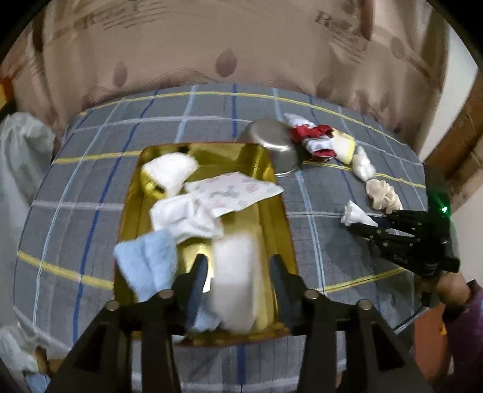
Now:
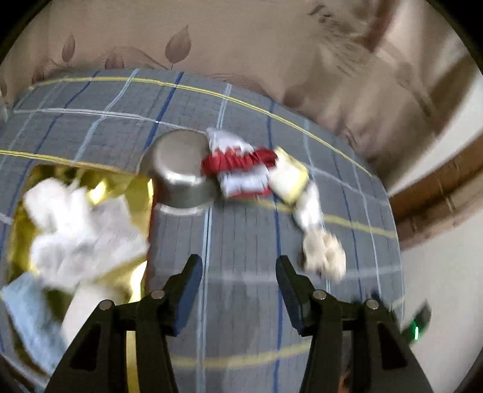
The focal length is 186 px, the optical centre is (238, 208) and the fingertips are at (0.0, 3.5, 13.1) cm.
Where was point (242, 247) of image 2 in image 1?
[328, 194]
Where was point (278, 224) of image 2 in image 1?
[346, 178]
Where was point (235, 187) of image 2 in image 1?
[317, 147]
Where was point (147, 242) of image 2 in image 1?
[279, 185]
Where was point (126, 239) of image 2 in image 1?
[262, 183]
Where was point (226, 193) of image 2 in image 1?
[313, 152]
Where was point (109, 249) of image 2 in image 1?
[250, 189]
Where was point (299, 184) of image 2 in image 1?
[351, 148]
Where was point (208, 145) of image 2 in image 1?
[287, 125]
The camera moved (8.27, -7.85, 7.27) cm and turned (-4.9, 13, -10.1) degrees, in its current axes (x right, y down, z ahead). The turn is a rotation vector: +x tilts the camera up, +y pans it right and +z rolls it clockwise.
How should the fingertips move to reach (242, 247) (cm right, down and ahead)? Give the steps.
Match in image 1: (328, 194)
Lens distortion: small
Corrected for the turn = (328, 194) rotated by (4.9, -13, 10.1) degrees = (283, 191)
Shift in y = 191 - 247 = -56 px
Pixels from centre = 191 - 208 = -17 px
Depth = (focal length × move down - pixels from centre × move ahead) / shift = (186 × (-7.85) - (-17) × 7.27) / (-56) = (-1460.1 - (-123.59)) / (-56) = -1336.51 / (-56) = 23.9 cm
Right of the camera = (x - centre x) × depth / focal length = (242 - 238) × 23.9 / 186 = 0.5 cm
Down from the camera = (y - centre y) × depth / focal length = (247 - 208) × 23.9 / 186 = 5.0 cm
Offset = (right, down, depth) - fingertips = (0.5, 5.0, 23.9) - (0.0, 3.5, 13.1) = (0.5, 1.5, 10.8) cm
Between the fingers? no
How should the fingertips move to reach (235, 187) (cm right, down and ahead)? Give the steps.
Match in image 1: (317, 147)
Lens distortion: too large to triangulate
Depth by eye ≈ 20.7 cm
Right of the camera = (x - centre x) × depth / focal length = (235 - 238) × 20.7 / 186 = -0.3 cm
Down from the camera = (y - centre y) × depth / focal length = (187 - 208) × 20.7 / 186 = -2.3 cm
Offset = (right, down, depth) - fingertips = (-0.3, -2.3, 20.7) - (0.0, 3.5, 13.1) = (-0.3, -5.8, 7.6) cm
Between the fingers? no
